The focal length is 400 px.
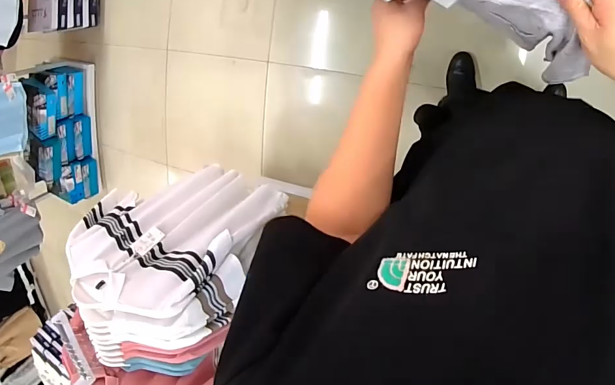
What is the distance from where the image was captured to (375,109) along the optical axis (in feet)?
1.50

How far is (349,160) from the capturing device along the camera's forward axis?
469 millimetres

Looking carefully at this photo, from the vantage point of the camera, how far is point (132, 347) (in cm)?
89.4

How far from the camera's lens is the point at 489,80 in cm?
142.7

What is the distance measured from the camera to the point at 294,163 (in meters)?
1.82

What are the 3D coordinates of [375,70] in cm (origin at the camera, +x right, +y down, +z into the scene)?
(7.8, -14.4, 45.3)

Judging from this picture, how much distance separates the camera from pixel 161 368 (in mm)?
910

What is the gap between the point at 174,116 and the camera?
198.8 cm

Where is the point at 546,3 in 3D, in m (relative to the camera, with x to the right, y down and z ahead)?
(0.233, -0.189, 0.316)

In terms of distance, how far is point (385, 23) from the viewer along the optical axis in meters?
0.46

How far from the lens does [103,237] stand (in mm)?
1027

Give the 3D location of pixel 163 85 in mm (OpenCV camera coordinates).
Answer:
(-771, -510, 1942)
